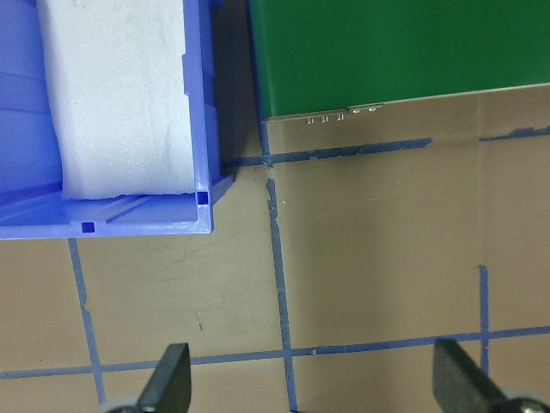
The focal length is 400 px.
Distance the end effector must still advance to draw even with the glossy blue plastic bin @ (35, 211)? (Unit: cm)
21.1 centimeters
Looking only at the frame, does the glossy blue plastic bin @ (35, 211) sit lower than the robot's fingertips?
no
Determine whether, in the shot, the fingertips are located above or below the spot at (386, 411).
above
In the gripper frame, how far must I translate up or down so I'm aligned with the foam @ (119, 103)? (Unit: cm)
up 13.4 centimeters
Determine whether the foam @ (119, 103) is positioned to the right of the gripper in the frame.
no
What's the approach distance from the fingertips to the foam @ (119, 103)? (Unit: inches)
10.1 inches
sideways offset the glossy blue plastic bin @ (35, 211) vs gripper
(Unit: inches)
left 9.3 inches
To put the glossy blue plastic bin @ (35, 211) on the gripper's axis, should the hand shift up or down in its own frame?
up
